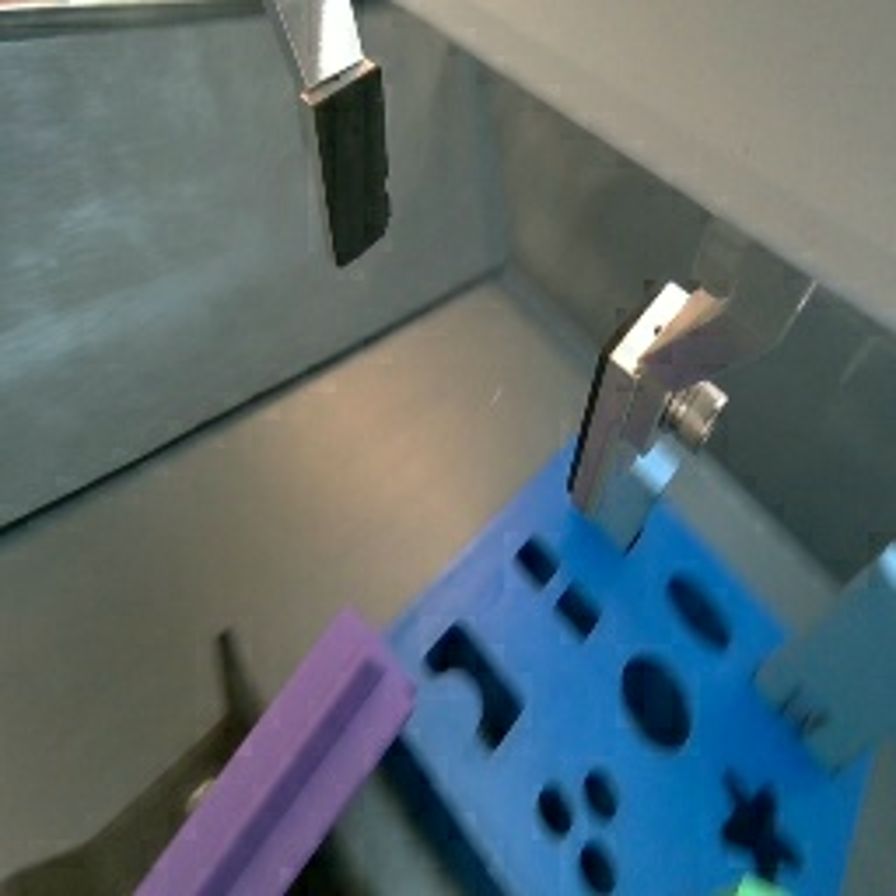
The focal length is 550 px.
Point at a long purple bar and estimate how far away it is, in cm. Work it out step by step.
Location: (341, 712)
Edge pixels: (239, 749), (336, 818)
Apparent size = √((336 - 239)² + (818 - 749)²) = 119 px
True size ≈ 4.5 cm
Depth = focal length × true size / apparent size = 550 × 4.5 / 119 = 20.8 cm
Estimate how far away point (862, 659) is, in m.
0.276
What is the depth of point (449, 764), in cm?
26.4
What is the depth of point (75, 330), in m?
0.341
